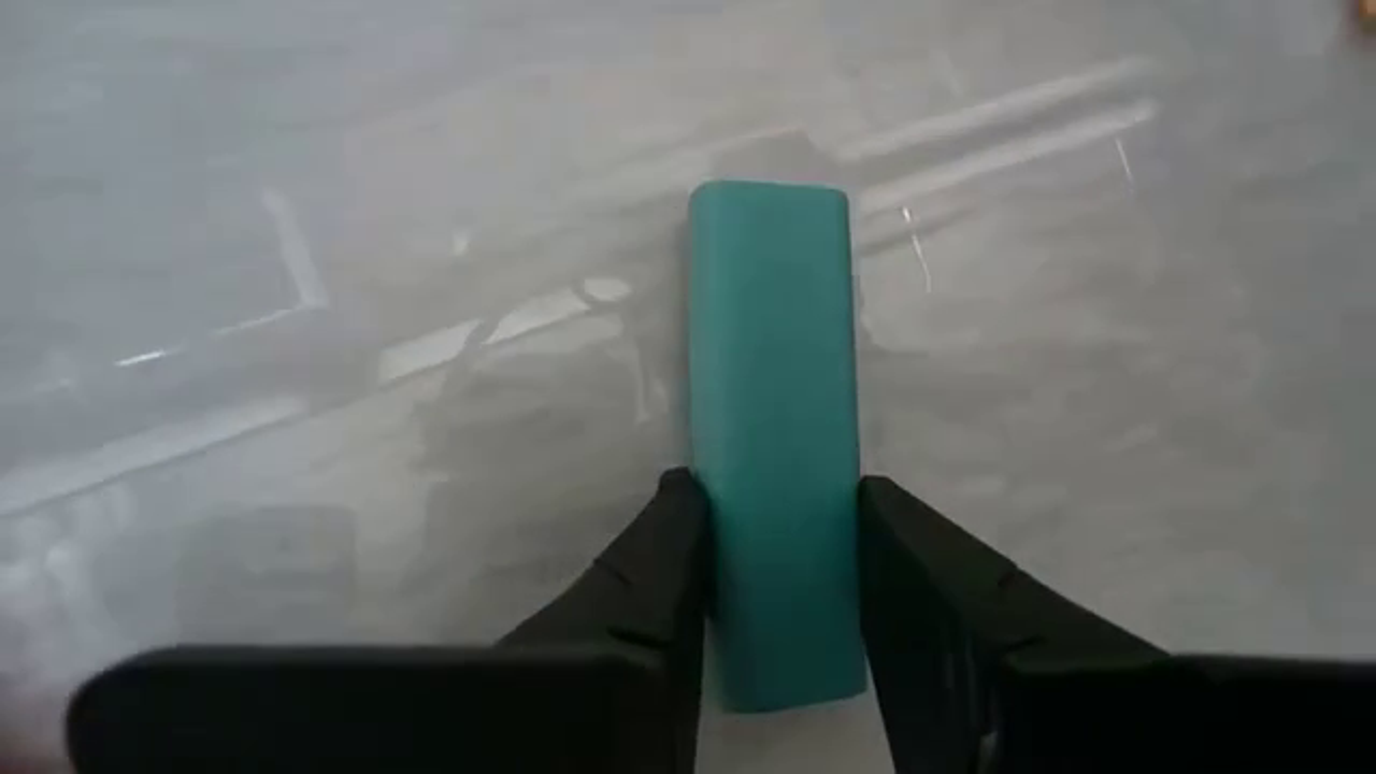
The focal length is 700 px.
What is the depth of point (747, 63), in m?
0.114
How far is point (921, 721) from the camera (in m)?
0.072
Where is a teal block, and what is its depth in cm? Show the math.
Pixel: (770, 314)
Opposite edges: (765, 184), (785, 706)
Size in the image = √((785 − 765)² + (706 − 184)²) = 522 px
True size ≈ 7.1 cm
Distance from the camera = focal length × true size / size in the image = 700 × 7.1 / 522 = 9.5 cm
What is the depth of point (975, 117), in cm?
12.3
